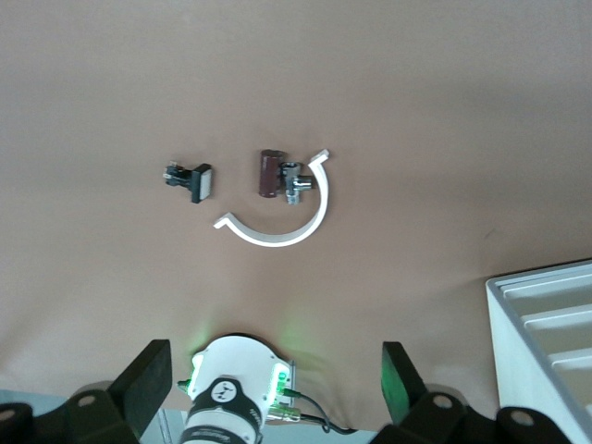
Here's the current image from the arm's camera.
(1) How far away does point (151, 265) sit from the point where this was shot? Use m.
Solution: 0.609 m
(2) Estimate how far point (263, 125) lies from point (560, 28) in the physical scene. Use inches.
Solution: 14.1 in
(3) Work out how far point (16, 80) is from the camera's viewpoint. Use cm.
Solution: 47.8 cm
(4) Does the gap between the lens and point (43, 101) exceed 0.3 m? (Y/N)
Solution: Y
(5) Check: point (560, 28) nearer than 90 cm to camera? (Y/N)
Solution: Y
